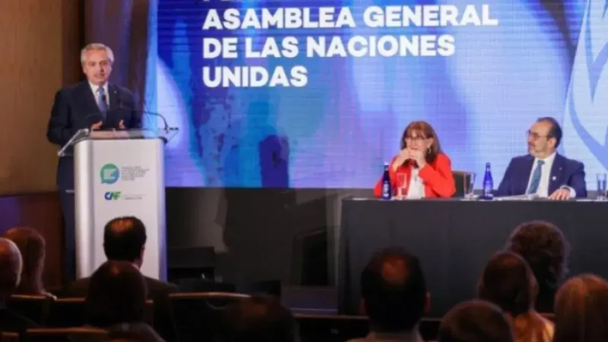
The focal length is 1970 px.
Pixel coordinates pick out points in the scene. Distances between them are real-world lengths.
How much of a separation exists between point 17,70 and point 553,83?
387 cm

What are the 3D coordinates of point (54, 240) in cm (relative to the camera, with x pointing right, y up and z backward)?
(-188, -52, -1481)

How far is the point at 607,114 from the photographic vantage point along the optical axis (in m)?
13.9

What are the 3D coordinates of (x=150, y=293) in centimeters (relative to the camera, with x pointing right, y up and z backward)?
(-57, -46, -737)

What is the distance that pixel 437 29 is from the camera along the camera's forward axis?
14.2 meters

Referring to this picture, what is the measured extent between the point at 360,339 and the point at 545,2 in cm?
910

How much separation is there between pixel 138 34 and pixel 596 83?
3.55 metres

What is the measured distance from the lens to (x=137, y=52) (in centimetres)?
1505

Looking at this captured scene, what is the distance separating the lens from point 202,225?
15.1 meters

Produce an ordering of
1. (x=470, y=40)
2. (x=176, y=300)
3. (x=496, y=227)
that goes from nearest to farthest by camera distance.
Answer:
(x=176, y=300) < (x=496, y=227) < (x=470, y=40)

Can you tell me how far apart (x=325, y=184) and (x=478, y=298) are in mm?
8731

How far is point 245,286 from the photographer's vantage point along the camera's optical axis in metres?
14.7

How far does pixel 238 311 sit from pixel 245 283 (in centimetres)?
1071

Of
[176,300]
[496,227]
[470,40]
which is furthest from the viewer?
[470,40]

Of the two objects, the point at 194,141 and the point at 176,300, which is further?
the point at 194,141

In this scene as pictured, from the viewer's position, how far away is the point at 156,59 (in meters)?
15.0

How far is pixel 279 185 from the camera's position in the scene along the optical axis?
1474 cm

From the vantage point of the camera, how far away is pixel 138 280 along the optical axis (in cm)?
569

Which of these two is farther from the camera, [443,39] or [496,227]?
[443,39]

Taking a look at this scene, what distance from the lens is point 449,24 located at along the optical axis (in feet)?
46.4

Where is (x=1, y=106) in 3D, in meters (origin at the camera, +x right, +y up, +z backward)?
(-2.14, 0.45, -13.92)

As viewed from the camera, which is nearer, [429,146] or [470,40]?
[429,146]

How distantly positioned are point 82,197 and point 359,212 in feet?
5.45
